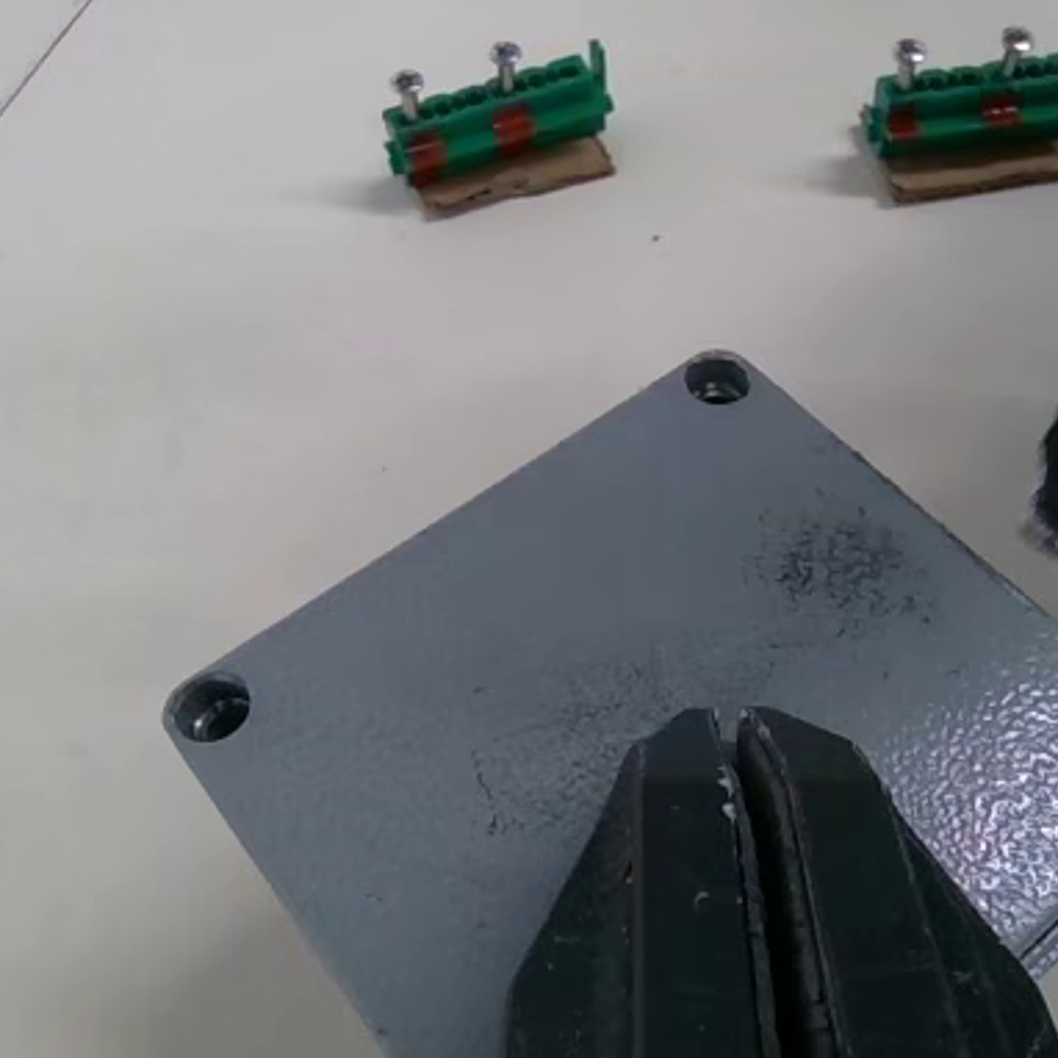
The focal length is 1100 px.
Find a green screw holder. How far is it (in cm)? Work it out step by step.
Location: (469, 128)
Edge pixels: (387, 146), (605, 83)
Apparent size = √((605 − 387)² + (146 − 83)²) = 227 px
Real size ≈ 4.8 cm
Depth = focal length × real size / apparent size = 1100 × 4.8 / 227 = 23.3 cm
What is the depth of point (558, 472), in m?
0.12
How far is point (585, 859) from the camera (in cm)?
8.1
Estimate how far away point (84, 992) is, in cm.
14.8
